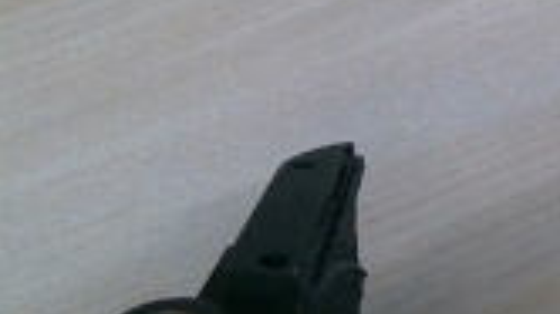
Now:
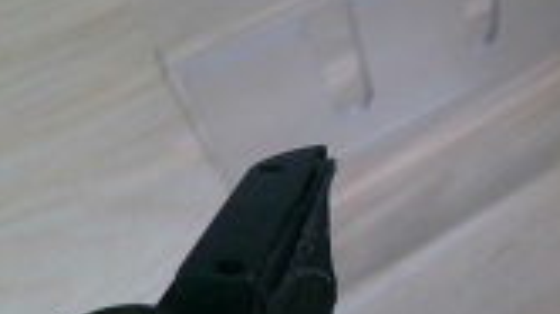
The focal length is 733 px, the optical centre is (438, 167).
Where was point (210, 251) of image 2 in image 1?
on the gripper
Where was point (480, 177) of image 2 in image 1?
out of view
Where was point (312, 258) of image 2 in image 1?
on the gripper
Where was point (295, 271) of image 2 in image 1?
on the gripper
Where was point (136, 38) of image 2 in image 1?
out of view
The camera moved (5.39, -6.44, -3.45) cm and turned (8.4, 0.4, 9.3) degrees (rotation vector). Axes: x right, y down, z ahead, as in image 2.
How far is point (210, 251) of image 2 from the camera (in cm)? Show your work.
In image 1: it moves with the camera, so can't triangulate
Depth ≈ 7.7 cm
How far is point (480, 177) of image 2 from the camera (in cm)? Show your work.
In image 1: out of view, so can't triangulate
Depth ≈ 22.3 cm
